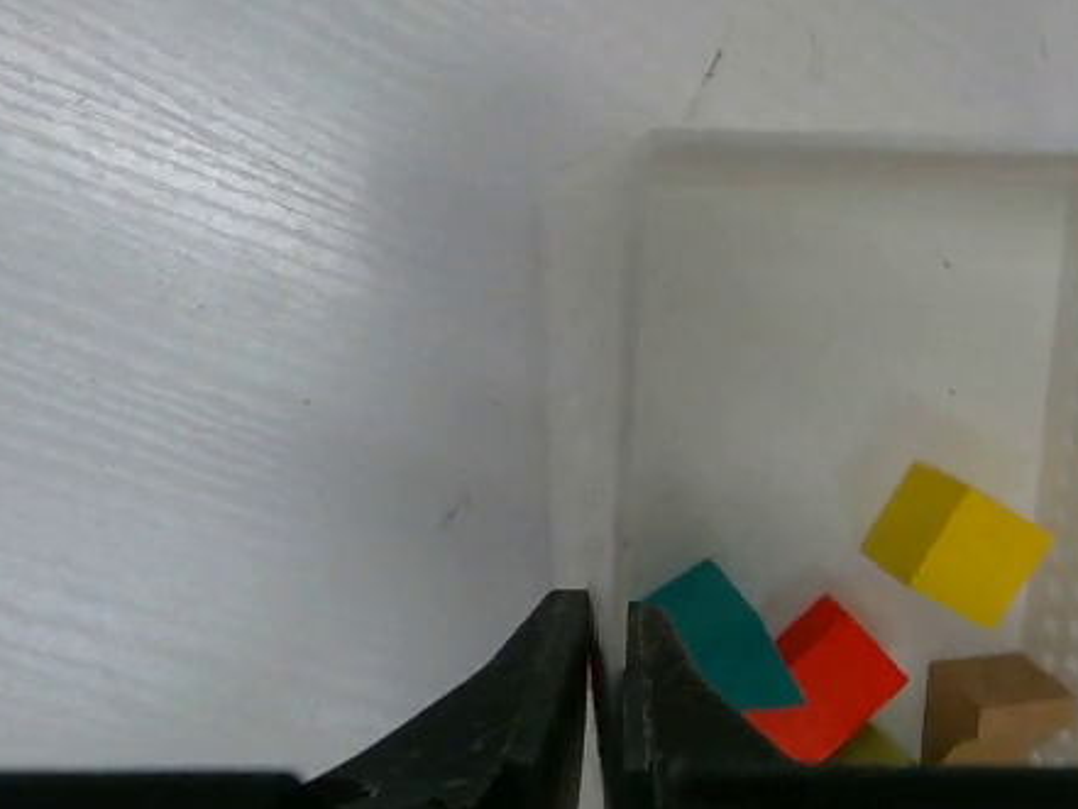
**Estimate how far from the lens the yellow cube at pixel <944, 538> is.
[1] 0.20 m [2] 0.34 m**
1

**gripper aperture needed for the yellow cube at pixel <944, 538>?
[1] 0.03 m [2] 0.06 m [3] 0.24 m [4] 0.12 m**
1

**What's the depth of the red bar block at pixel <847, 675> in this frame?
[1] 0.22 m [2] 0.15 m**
1

